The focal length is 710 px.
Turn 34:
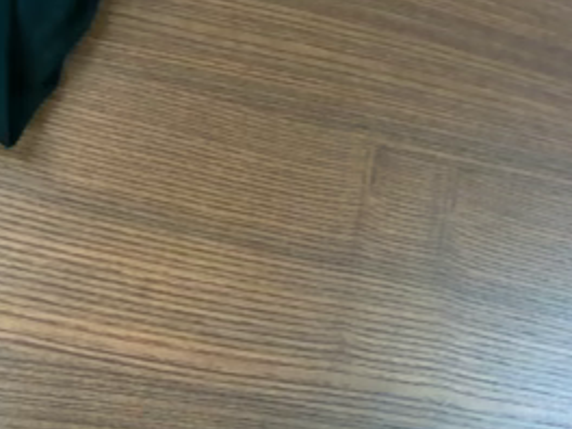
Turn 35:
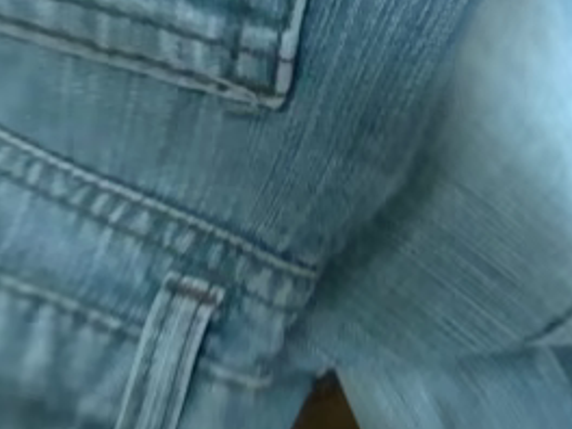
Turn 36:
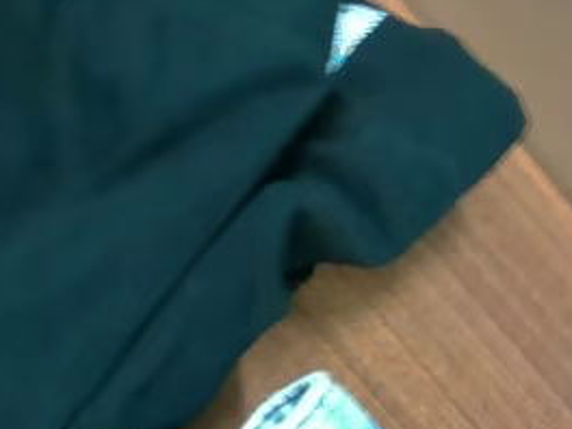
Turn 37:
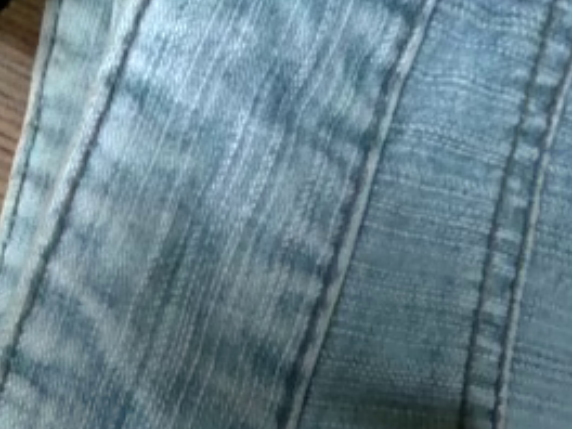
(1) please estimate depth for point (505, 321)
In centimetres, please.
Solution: 15.2 centimeters
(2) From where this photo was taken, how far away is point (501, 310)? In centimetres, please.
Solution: 15.2 centimeters
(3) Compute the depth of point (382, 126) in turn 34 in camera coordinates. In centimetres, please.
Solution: 28.1 centimeters
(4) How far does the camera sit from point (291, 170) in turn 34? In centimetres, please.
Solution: 26.4 centimeters
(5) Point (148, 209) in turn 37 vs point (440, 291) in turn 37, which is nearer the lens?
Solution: point (148, 209) in turn 37
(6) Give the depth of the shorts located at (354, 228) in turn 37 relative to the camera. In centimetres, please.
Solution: 14.0 centimeters
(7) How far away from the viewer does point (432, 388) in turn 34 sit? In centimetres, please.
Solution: 27.5 centimeters
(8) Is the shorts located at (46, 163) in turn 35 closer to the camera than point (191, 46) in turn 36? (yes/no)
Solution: yes
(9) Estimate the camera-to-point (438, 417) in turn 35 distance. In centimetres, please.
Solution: 20.1 centimeters
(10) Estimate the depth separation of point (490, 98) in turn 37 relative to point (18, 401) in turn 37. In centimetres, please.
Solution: 2.6 centimeters
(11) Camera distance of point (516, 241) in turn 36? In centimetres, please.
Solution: 34.6 centimeters
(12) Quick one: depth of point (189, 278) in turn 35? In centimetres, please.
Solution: 18.8 centimeters
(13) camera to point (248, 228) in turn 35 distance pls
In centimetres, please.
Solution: 19.1 centimeters
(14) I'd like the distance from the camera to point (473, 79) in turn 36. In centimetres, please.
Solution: 28.9 centimeters
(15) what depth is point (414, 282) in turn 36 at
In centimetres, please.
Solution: 29.8 centimeters
